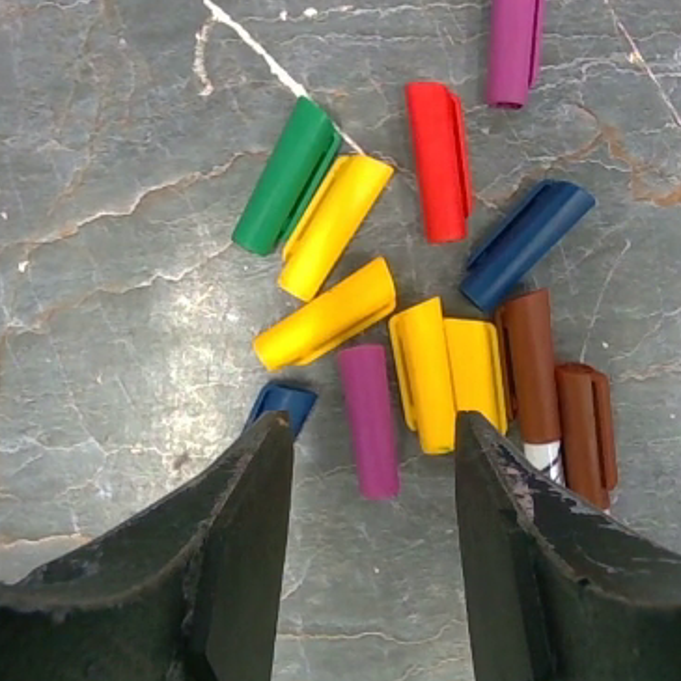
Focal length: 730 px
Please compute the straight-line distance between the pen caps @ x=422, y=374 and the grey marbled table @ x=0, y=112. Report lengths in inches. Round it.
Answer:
I get 5 inches.
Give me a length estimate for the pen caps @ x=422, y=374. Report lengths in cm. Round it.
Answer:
Maybe 4 centimetres.
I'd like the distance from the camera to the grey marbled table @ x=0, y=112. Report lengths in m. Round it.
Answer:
Roughly 0.19 metres.
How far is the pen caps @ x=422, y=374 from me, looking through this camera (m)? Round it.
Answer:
The pen caps @ x=422, y=374 sits about 0.19 metres away.
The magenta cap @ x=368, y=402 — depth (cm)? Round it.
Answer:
The depth is 19 centimetres.
